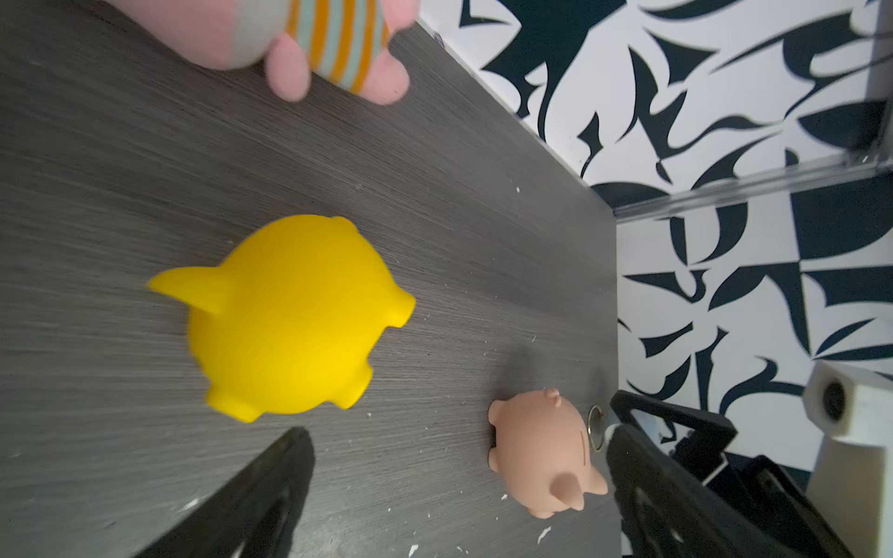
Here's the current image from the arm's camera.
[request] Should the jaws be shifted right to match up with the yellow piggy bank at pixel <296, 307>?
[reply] no
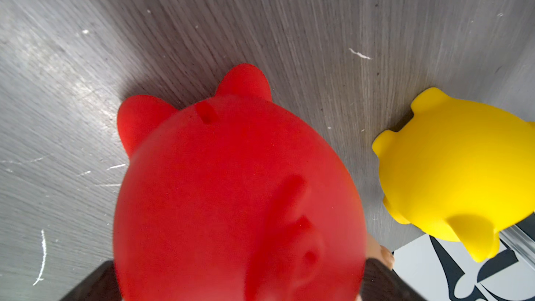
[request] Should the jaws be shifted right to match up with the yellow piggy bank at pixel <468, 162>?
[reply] yes
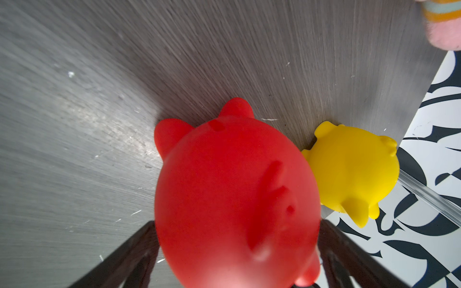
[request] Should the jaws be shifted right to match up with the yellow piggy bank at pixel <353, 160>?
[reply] yes
